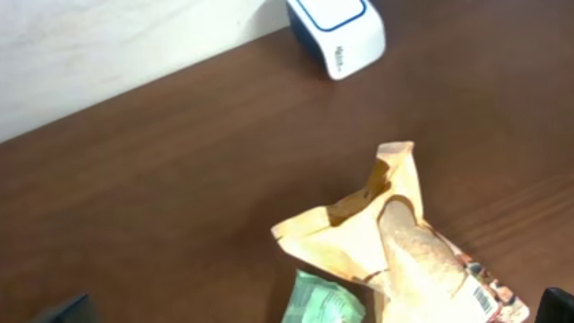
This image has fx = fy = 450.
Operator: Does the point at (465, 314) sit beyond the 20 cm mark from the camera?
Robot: yes
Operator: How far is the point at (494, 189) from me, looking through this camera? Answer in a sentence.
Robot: The range from the camera to the point at (494, 189) is 44.9 cm.
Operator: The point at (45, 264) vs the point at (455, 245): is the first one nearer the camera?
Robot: no
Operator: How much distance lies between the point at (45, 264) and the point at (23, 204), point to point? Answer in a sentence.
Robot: As the crow flies, the point at (45, 264) to the point at (23, 204) is 9.7 cm.
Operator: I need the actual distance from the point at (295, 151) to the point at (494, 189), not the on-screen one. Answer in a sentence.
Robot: Measured point to point, the point at (295, 151) and the point at (494, 189) are 22.3 cm apart.
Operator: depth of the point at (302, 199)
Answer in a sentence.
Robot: Measured from the camera, the point at (302, 199) is 48.5 cm away.
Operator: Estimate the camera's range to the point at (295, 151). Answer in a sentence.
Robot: The camera is separated from the point at (295, 151) by 52.5 cm.
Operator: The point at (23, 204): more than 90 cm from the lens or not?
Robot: no
